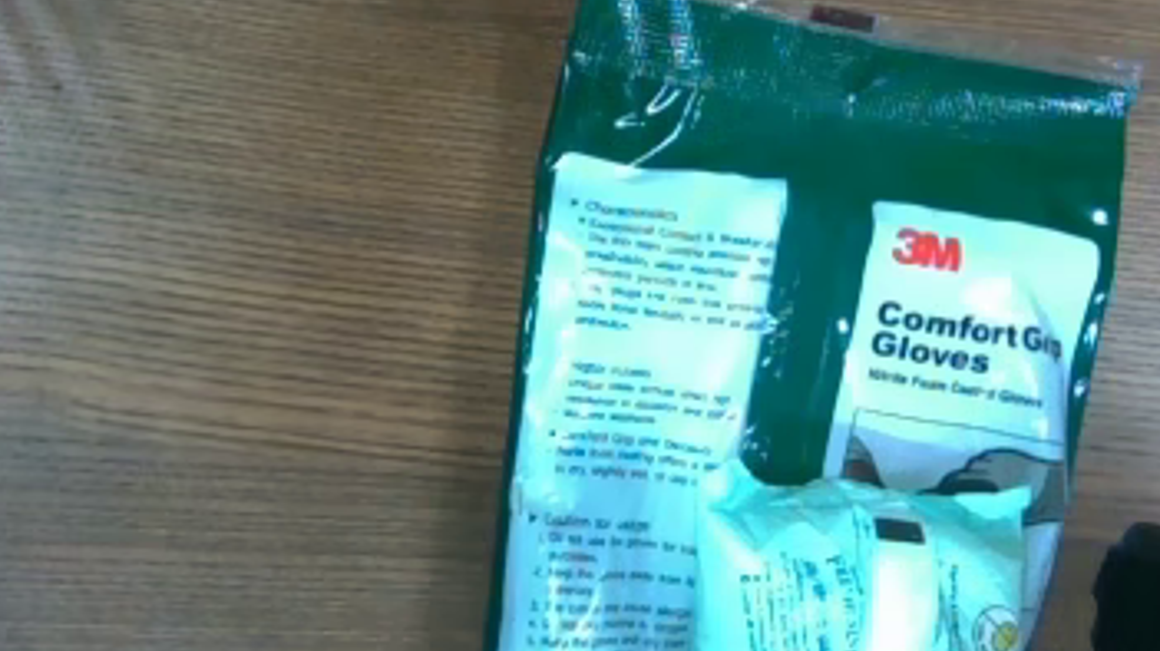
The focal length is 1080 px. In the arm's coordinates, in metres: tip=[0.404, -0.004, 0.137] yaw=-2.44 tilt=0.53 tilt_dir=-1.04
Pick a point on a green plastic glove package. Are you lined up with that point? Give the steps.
Green plastic glove package: at (834, 180)
Going straight down, the gripper lands at: (467, 406)
Gap right in the image ≈ 0.078 m
Gap up in the image ≈ 0.052 m
Image right, in the arm's axes = (cos(yaw), sin(yaw)) = (cos(-2.44), sin(-2.44)) = (-0.764, -0.645)
Image up, in the arm's axes = (-sin(yaw), cos(yaw)) = (0.645, -0.764)
Move = gap right × image right + gap up × image up = 0.078 × (-0.764, -0.645) + 0.052 × (0.645, -0.764) = (-0.026, -0.090) m
Target = tip + move = (0.404, -0.004) + (-0.026, -0.090) = (0.378, -0.094) m
Distance to move = √((-0.026)² + (-0.090)²) = 0.094 m
Lined up (within 0.02 m)? 0.094 ≥ 0.02, so no
